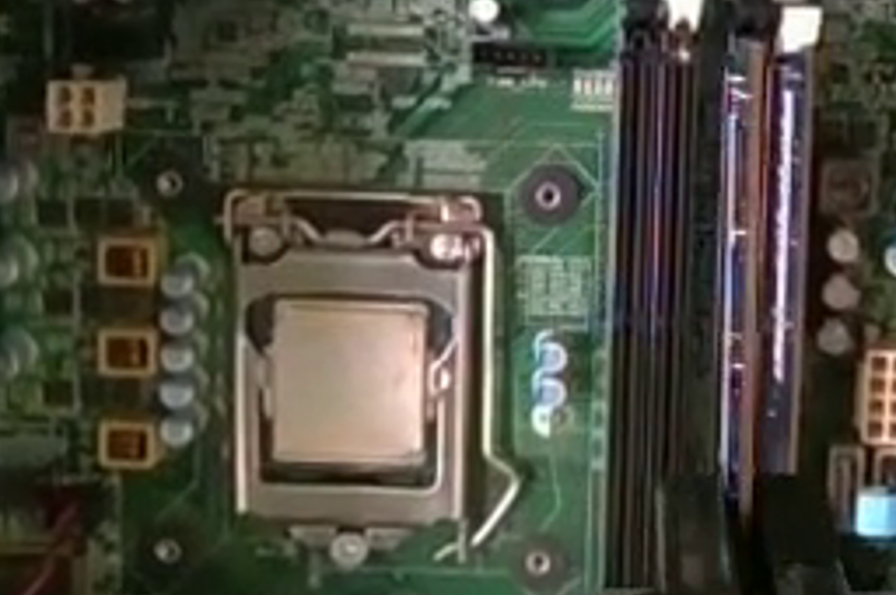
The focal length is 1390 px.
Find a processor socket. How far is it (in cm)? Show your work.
Position in the image: (365, 292)
Endpoints: (352, 527), (361, 194)
Apparent size = √((361 − 352)² + (527 − 194)²) = 333 px
Physical size ≈ 6.6 cm
Depth = focal length × physical size ÷ apparent size = 1390 × 6.6 ÷ 333 = 27.5 cm
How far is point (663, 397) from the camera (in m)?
0.273
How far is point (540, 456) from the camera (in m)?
0.279
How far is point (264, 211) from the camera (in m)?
0.270
